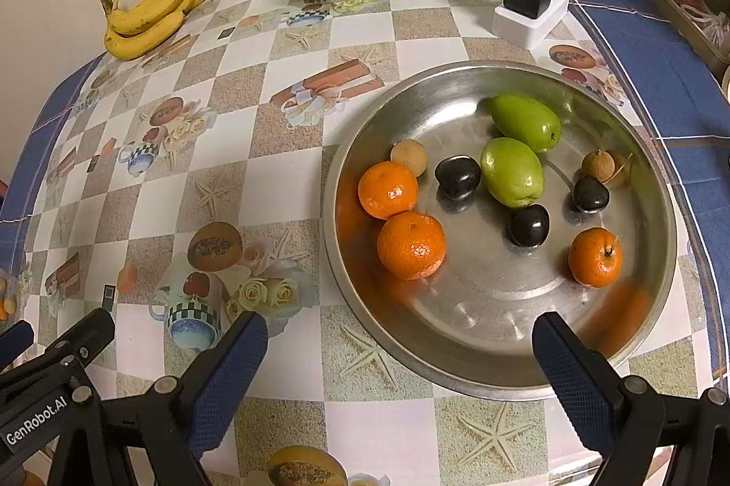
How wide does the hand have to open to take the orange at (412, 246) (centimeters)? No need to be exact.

about 4 centimeters

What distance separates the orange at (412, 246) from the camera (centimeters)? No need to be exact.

about 18 centimeters

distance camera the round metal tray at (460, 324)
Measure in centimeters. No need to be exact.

about 19 centimeters

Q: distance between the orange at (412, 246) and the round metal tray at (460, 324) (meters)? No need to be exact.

about 0.06 meters

